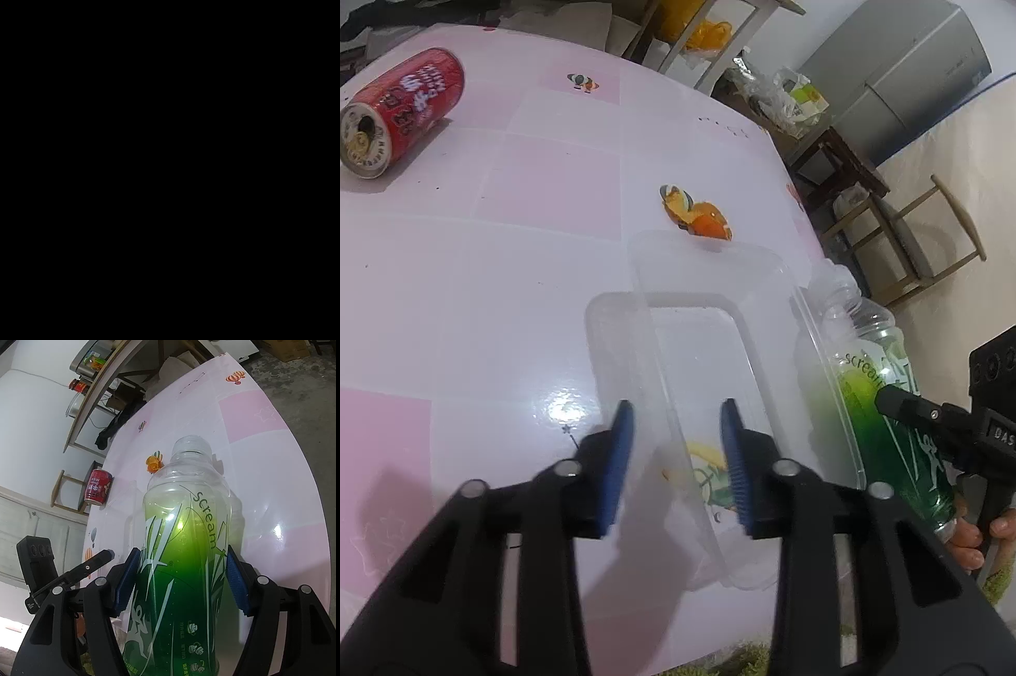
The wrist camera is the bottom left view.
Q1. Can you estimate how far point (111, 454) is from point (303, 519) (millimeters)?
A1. ~626 millimeters

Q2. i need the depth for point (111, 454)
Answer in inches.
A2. ~22.7 inches

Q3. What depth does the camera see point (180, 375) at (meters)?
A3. ~0.879 meters

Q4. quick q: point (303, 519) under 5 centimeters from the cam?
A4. nope

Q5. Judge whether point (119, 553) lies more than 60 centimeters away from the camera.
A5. nope

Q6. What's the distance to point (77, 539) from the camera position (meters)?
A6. ~1.583 meters

